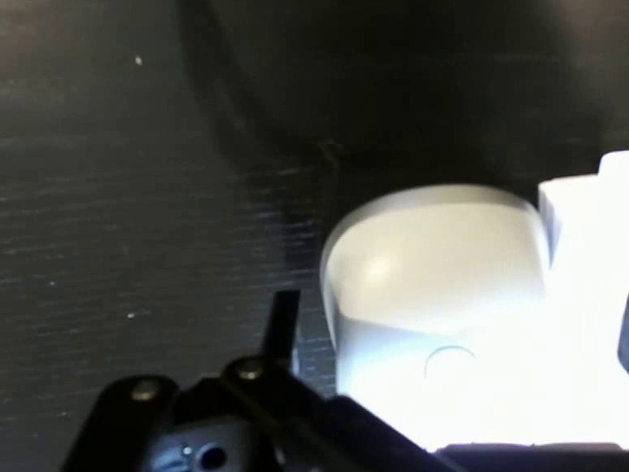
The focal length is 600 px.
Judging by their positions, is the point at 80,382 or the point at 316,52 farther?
the point at 80,382

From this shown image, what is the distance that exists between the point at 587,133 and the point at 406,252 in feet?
0.20

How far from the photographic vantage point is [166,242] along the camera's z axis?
0.567ft

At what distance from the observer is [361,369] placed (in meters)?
0.14

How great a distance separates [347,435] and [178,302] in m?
0.10

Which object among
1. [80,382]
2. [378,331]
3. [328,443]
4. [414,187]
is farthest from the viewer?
[80,382]

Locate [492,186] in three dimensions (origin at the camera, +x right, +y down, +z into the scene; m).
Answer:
(0.049, -0.014, 0.161)

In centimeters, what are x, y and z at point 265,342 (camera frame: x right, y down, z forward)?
(-1.0, 2.3, 12.9)

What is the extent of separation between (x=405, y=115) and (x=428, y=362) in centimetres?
6.4

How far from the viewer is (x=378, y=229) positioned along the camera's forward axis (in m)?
0.15

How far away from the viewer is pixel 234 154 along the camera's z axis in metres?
0.16

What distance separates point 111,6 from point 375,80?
0.07m

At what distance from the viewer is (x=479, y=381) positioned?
0.14m

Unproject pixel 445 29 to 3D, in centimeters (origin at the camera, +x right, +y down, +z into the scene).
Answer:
(3.2, -5.1, 14.7)

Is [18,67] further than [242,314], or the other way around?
[242,314]

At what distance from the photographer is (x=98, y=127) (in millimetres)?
161

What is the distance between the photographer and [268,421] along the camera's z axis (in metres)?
0.10

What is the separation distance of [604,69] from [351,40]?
0.07 metres

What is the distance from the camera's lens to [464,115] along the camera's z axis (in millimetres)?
155

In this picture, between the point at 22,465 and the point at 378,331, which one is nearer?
the point at 378,331

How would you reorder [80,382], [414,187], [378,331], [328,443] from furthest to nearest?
[80,382] → [414,187] → [378,331] → [328,443]

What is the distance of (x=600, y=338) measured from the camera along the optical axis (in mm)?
175

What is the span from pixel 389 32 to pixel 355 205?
0.150 feet
